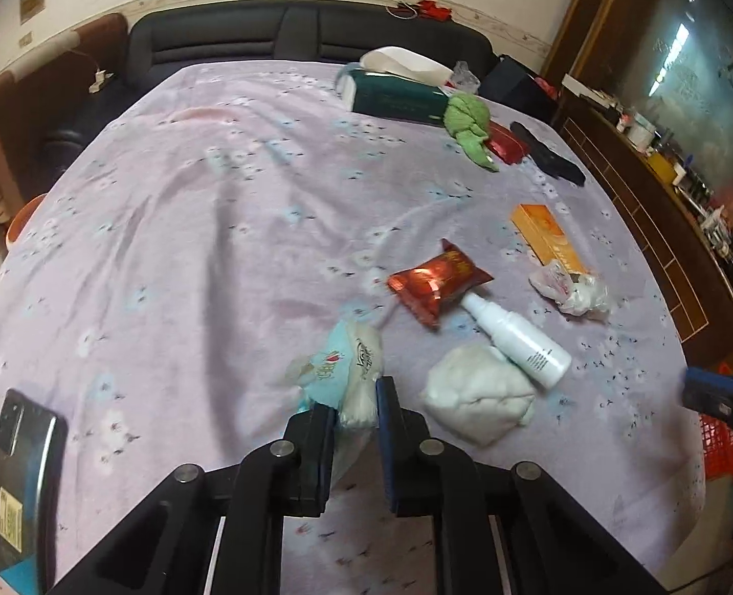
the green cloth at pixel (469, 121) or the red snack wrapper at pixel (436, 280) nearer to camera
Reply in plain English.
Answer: Looks like the red snack wrapper.
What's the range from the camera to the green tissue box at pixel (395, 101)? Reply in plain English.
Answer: 15 inches or so.
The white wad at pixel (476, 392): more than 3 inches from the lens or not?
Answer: Yes
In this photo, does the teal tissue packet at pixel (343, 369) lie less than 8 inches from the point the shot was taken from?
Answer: Yes
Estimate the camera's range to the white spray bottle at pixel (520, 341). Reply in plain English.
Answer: Around 8 inches.
